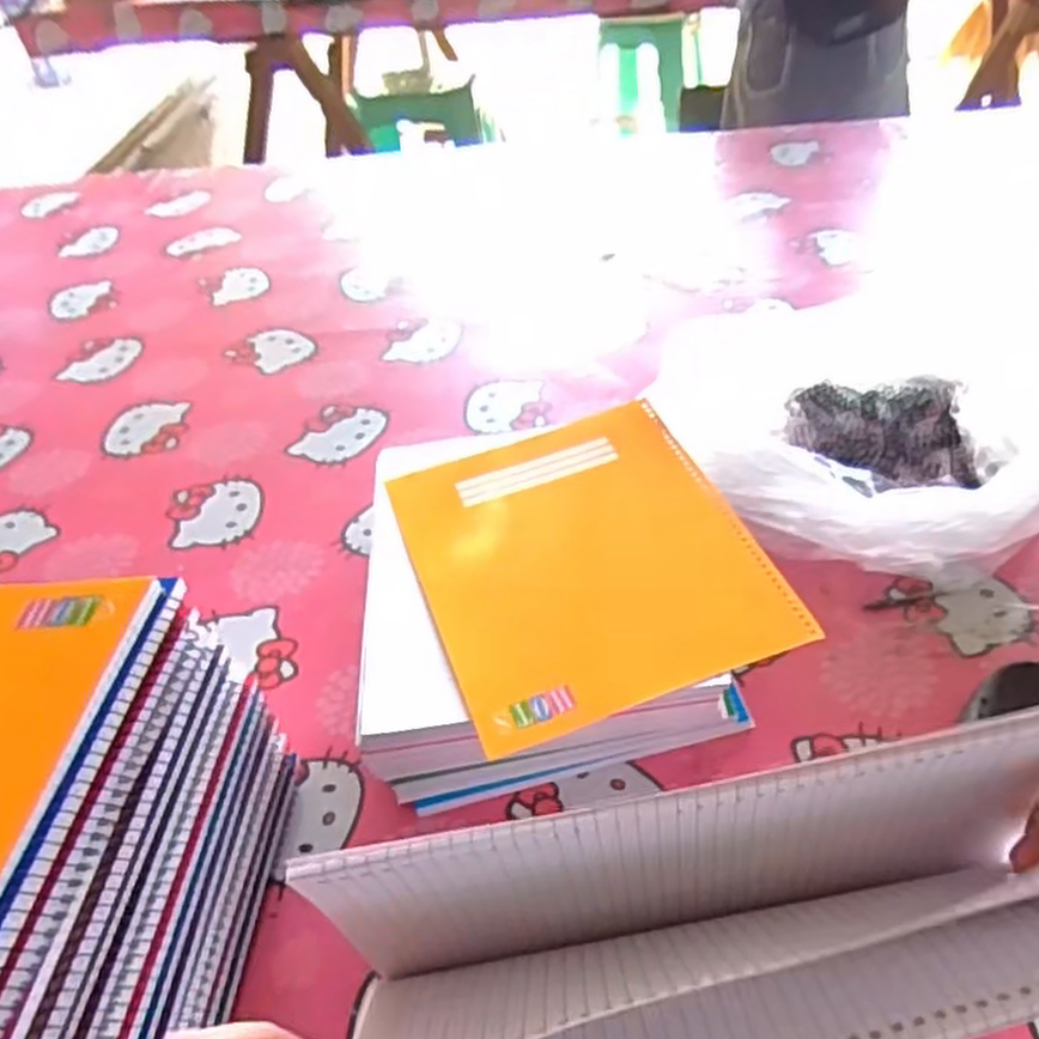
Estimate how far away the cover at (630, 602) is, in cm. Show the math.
Endpoints: (432, 627), (738, 514)
Real span ≈ 20.3 cm
Span in pixels = sqrt((738 - 432)^2 + (627 - 514)^2) = 326 px
Focal length ≈ 880 px
Depth = focal length * real span / span in pixels = 880 * 20.3 / 326 = 54.8 cm
